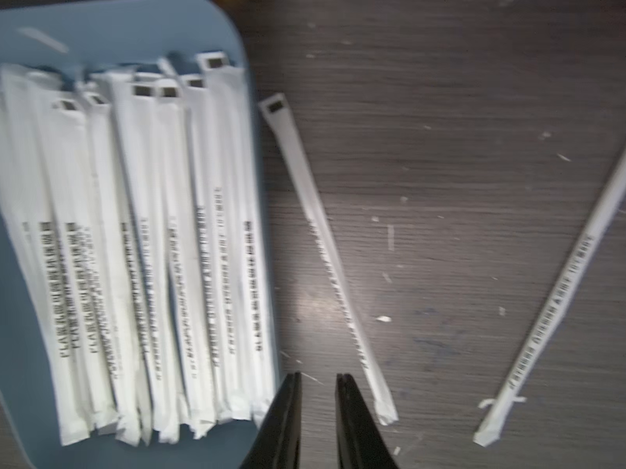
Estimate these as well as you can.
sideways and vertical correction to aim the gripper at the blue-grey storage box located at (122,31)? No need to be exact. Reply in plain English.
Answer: In the plane normal to the approach direction, the tool must move to align with the blue-grey storage box by 4 inches left and 4 inches up.
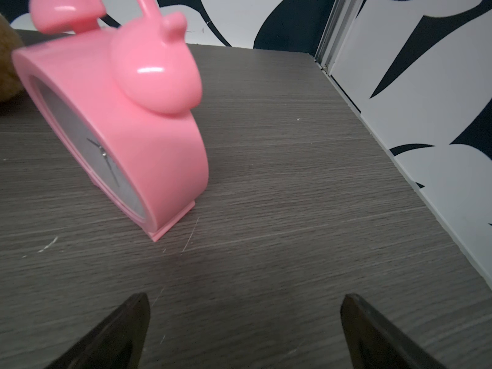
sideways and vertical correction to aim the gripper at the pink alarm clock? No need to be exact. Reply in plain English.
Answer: In the plane normal to the approach direction, the tool must move to align with the pink alarm clock by 2 inches left and 3 inches up.
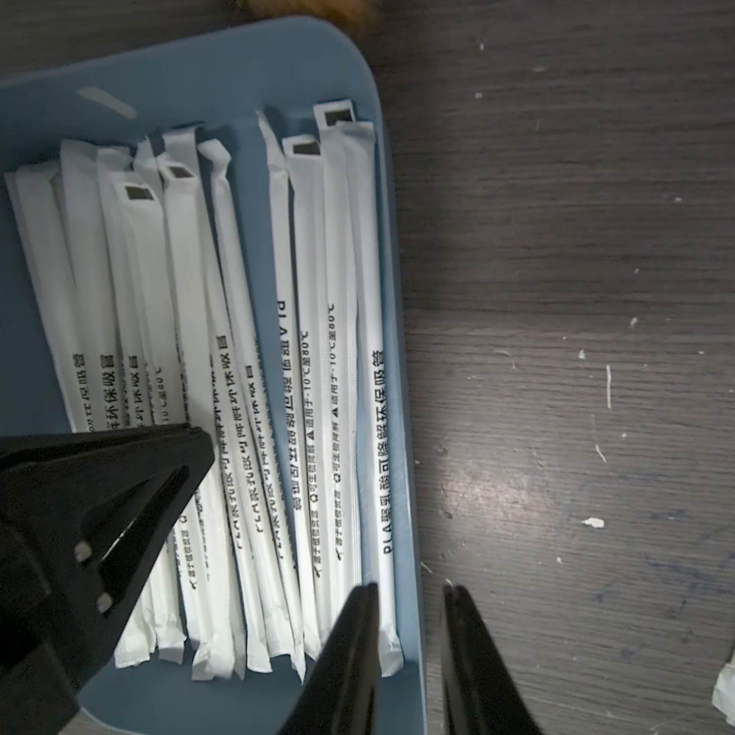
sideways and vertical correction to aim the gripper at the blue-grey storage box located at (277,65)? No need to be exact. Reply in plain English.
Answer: In the plane normal to the approach direction, the tool must move to align with the blue-grey storage box by 2 inches left and 4 inches up.
